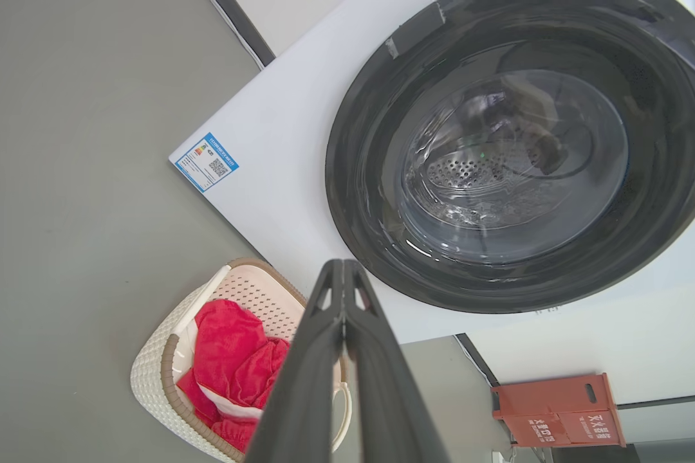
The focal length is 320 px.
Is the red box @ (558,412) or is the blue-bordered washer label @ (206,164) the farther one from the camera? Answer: The red box lies farther out.
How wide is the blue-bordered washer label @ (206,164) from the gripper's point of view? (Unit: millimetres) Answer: Something like 66 millimetres.
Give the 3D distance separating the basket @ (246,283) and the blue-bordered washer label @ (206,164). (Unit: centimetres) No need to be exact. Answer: Just about 21 centimetres.
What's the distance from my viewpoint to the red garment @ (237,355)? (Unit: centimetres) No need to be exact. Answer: The camera is 50 centimetres from the red garment @ (237,355).
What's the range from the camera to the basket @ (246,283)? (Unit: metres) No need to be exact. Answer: 0.50 metres from the camera.
